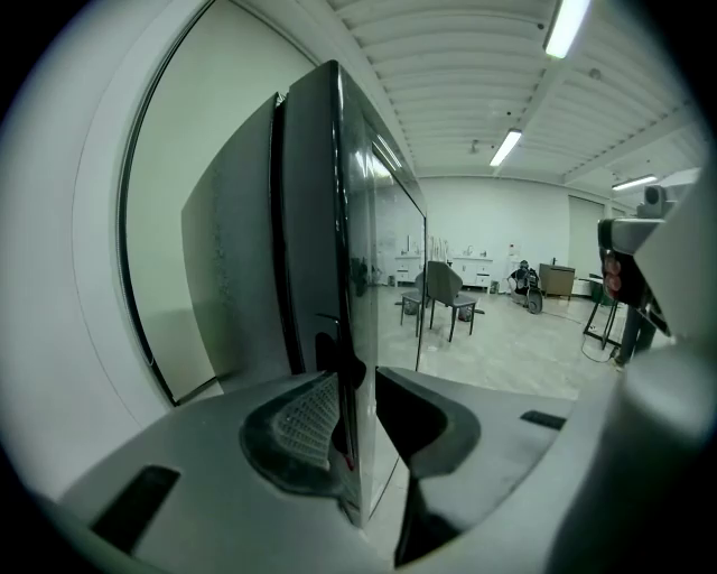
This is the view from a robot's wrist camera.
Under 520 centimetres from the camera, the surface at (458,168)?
Yes.
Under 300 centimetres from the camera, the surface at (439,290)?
Yes.
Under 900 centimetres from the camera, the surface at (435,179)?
Yes.
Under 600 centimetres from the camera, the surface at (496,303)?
Yes.
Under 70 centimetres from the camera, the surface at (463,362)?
No.
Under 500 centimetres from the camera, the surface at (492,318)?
Yes.
